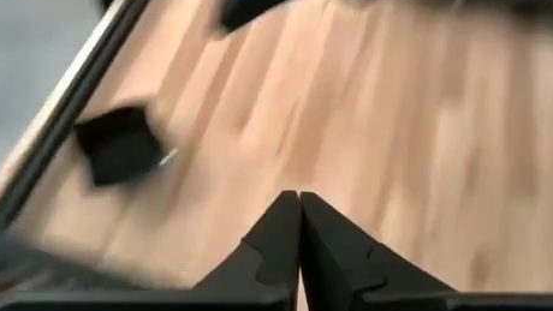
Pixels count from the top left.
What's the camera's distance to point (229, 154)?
43.8 cm
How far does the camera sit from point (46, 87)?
138.3 cm
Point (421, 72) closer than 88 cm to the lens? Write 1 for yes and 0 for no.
1
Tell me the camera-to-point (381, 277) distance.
6.3 cm
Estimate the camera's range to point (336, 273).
7.1 cm
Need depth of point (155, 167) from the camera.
41.9 cm
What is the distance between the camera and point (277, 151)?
44.7 cm
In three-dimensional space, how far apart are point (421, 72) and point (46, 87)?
135.1 cm
